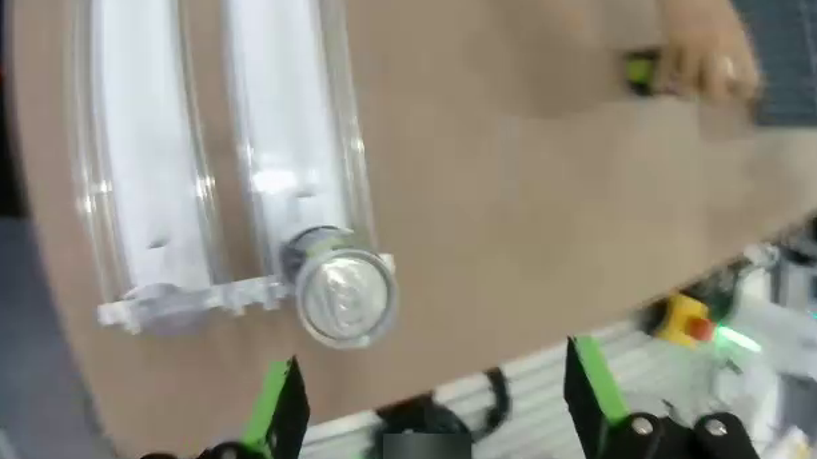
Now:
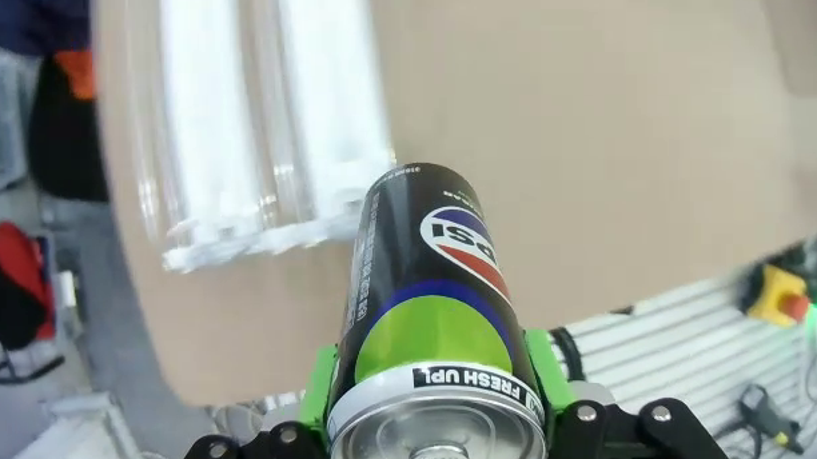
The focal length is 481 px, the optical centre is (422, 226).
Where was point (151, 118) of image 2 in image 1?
[83, 149]
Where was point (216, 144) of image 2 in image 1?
[163, 186]
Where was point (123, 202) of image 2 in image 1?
[48, 247]
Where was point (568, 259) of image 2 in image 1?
[518, 306]
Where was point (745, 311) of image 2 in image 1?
[652, 334]
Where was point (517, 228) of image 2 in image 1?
[474, 278]
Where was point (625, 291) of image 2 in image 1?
[566, 332]
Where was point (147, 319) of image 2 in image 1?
[80, 381]
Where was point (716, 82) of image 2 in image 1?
[653, 137]
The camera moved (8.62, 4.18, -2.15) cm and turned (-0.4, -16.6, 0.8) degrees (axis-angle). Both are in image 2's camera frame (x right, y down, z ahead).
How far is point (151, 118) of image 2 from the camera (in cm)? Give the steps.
Same point in image 1: (83, 149)
Lens distortion: too large to triangulate
Depth ≈ 39.3 cm
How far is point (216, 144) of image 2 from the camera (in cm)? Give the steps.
Same point in image 1: (163, 186)
Lens distortion: too large to triangulate
Depth ≈ 39.6 cm
